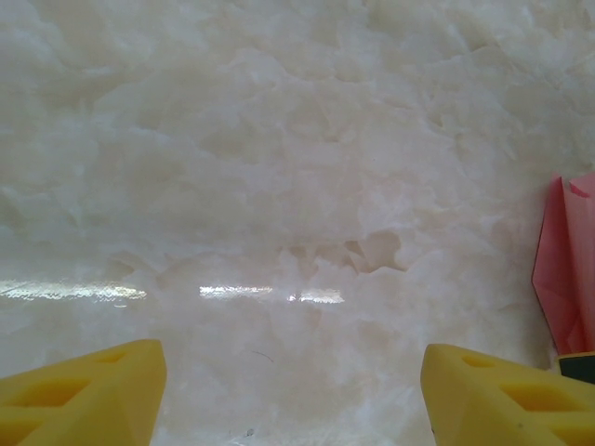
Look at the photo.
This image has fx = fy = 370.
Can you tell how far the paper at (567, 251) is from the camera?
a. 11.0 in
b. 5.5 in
a. 11.0 in
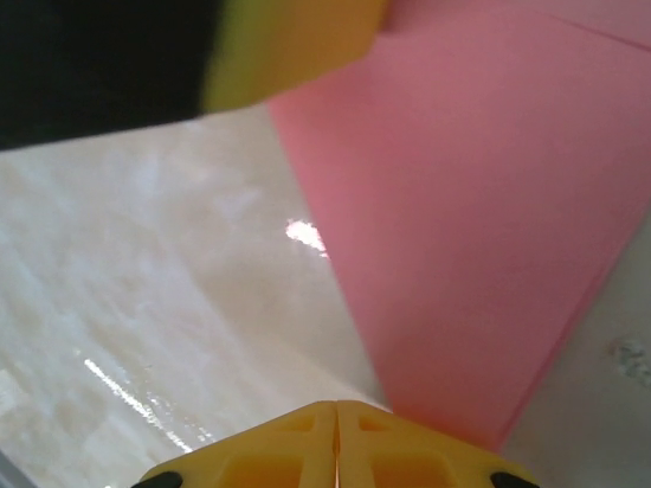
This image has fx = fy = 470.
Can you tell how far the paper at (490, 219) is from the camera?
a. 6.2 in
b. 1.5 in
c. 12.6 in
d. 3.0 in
d. 3.0 in
